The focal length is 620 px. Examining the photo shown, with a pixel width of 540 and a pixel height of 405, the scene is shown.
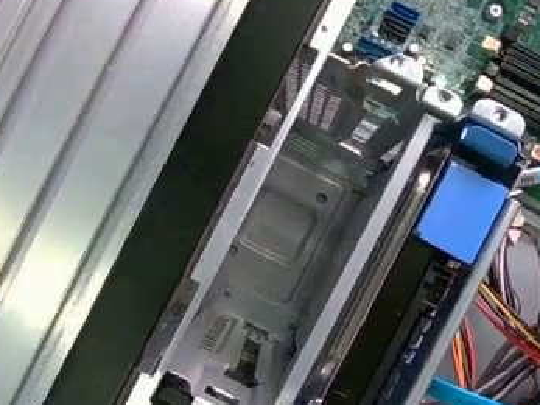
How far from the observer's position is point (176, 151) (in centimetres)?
17.6

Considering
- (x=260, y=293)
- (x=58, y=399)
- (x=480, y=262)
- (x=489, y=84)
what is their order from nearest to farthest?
(x=58, y=399) < (x=480, y=262) < (x=489, y=84) < (x=260, y=293)

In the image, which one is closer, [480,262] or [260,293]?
[480,262]

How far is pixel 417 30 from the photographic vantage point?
1.092 feet

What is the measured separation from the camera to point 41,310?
13.94 inches

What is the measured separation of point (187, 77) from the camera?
1.166 ft

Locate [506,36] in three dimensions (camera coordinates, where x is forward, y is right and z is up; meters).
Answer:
(0.312, 0.120, 0.084)

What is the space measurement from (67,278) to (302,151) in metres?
0.153

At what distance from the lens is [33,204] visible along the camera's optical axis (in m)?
0.355

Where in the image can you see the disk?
(464,212)

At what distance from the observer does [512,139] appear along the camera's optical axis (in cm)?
19.0

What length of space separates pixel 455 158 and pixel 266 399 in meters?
0.100

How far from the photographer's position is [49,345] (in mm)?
355

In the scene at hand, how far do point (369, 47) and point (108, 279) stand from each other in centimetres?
20.9

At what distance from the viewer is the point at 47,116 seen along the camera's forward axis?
1.168 ft

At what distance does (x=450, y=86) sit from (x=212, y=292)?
171 millimetres

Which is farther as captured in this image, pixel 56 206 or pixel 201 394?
pixel 56 206

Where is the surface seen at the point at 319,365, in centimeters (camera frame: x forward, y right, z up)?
(19.6, 1.6, -5.2)
